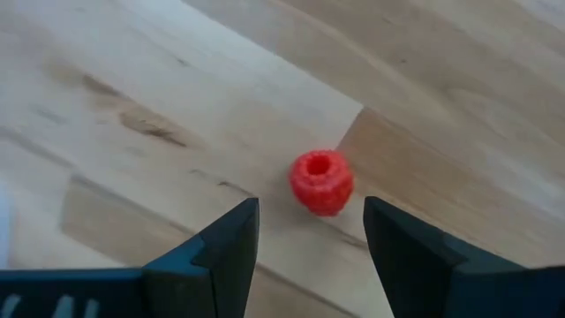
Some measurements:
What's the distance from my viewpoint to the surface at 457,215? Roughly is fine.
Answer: 0.13 m
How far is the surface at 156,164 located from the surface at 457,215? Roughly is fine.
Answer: 0.14 m
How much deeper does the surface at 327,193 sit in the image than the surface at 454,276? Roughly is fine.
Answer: 0.06 m
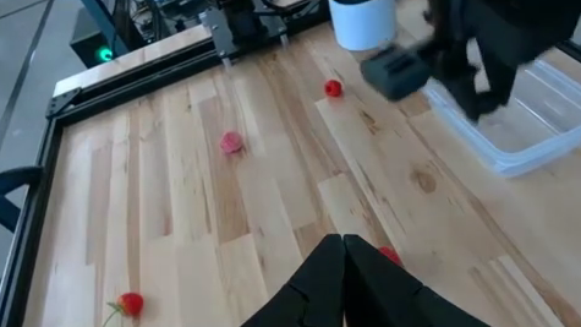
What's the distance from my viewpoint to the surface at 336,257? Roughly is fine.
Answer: 0.09 m
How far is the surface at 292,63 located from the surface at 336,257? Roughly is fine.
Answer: 0.60 m
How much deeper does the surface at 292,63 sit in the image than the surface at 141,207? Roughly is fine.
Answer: 0.13 m
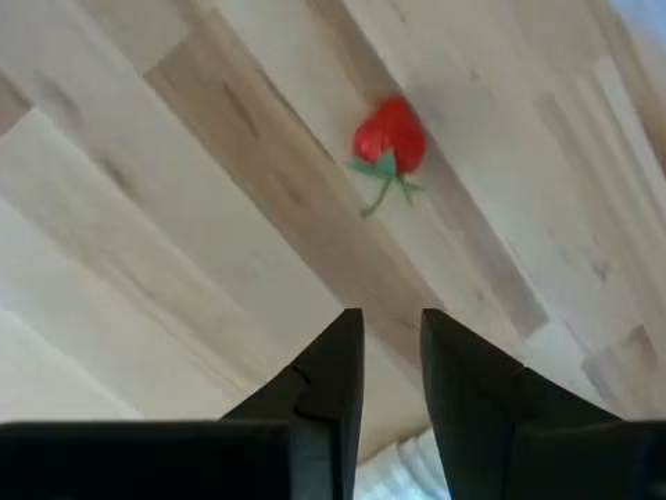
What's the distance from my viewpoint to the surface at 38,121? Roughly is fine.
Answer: 0.21 m
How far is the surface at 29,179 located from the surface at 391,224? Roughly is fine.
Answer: 0.17 m
